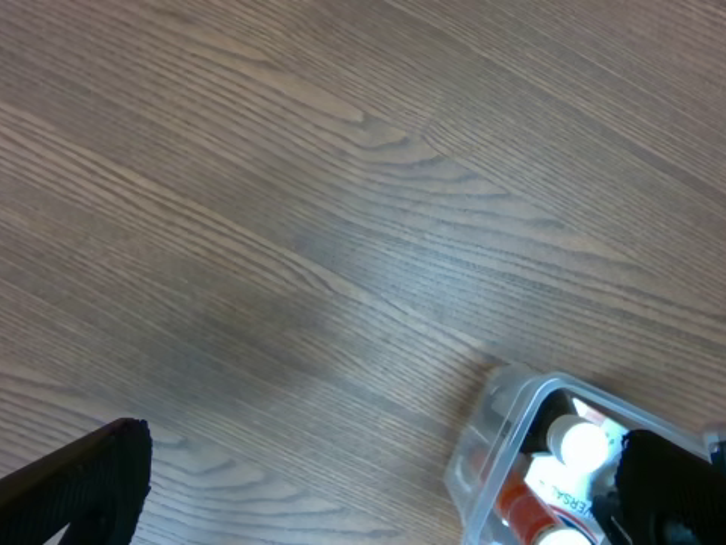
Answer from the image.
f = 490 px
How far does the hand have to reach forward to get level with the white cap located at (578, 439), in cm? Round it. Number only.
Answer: 14
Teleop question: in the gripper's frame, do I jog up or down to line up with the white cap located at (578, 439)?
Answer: down
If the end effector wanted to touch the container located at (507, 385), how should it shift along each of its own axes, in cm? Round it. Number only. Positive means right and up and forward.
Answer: [+10, -18, +25]
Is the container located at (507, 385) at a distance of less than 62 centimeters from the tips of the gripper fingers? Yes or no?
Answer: yes
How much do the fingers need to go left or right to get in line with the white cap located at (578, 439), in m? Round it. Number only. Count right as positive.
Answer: +0.11
